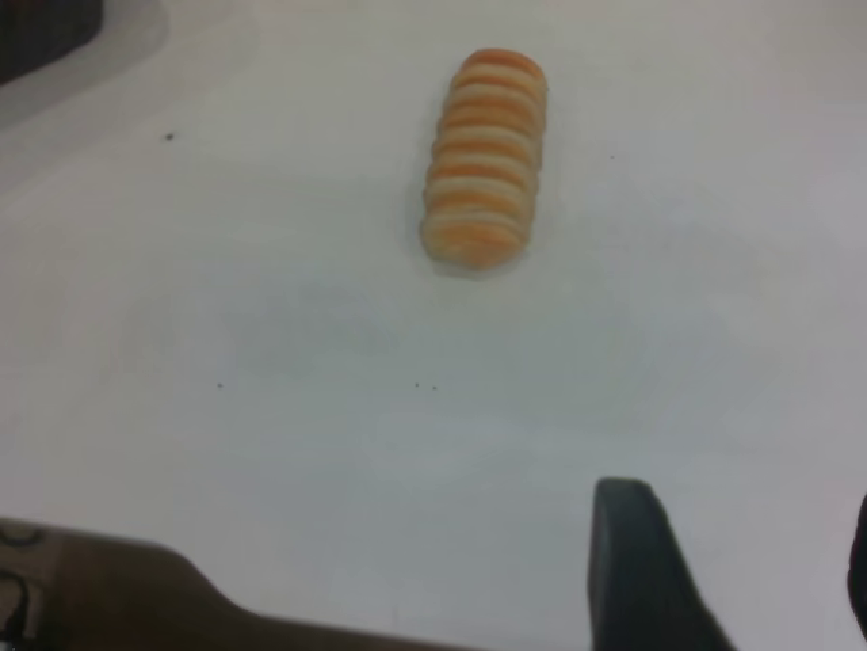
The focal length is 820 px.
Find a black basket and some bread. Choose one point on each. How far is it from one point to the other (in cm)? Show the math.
Black basket: at (41, 30), depth ≈ 51.1 cm
Bread: at (482, 175), depth ≈ 45.8 cm
Gap across the image ≈ 28.6 cm
Depth gap = 51.1 - 45.8 = 5.3 cm
Straight-line distance = sqrt(gap across the image^2 + depth gap^2) = sqrt(28.6^2 + 5.3^2) = 29.1 cm
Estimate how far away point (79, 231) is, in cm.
48.7
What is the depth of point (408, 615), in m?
0.396
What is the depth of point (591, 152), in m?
0.518
